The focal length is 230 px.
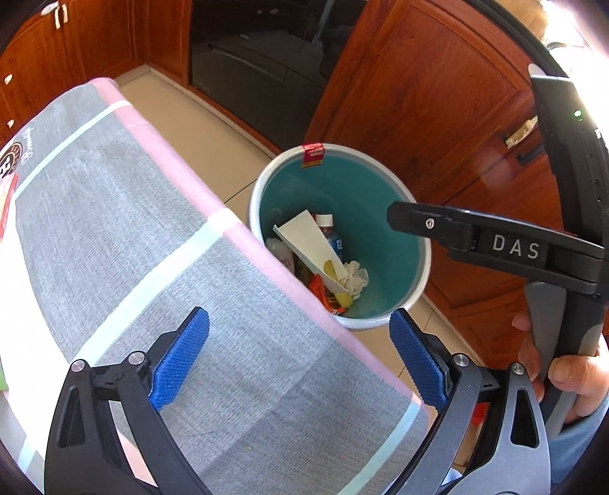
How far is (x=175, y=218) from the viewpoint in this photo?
14.8cm

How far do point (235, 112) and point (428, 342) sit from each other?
33.63 inches

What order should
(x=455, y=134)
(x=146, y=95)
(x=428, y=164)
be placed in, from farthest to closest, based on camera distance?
(x=146, y=95)
(x=428, y=164)
(x=455, y=134)

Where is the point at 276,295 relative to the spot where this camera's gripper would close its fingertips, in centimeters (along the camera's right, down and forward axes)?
(-1.3, -0.4, 1.7)

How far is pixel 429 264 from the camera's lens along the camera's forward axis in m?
0.264

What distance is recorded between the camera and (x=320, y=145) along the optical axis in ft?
0.933

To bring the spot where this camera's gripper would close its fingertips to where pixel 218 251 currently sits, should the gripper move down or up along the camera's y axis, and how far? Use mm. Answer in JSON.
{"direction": "up", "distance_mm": 32}

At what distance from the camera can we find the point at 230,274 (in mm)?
145

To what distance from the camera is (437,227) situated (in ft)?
0.341

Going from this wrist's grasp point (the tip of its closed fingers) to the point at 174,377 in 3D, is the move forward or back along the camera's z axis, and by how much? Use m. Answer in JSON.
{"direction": "back", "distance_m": 0.059}

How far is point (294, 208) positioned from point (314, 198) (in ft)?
0.122

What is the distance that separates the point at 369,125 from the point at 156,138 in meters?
0.427

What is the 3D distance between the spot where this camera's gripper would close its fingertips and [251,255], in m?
0.048

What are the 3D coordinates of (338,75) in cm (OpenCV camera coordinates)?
(8.5, -36.1, 39.0)

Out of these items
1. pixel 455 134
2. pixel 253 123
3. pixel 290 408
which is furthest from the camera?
pixel 253 123

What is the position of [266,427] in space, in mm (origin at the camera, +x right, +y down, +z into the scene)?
(-20, 113, 114)

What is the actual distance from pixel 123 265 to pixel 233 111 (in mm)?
771

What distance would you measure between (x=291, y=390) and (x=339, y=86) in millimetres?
526

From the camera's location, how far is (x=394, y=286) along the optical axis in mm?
307

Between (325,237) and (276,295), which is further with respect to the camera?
(325,237)

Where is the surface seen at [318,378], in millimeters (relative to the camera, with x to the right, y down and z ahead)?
(13, 85, 134)

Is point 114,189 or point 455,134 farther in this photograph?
point 455,134

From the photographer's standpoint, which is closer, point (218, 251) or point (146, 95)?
point (218, 251)

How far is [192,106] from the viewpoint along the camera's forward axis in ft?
2.684

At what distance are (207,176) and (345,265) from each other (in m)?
0.562

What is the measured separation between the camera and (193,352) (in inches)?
3.62

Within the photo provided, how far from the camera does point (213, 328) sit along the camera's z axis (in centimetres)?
13.0
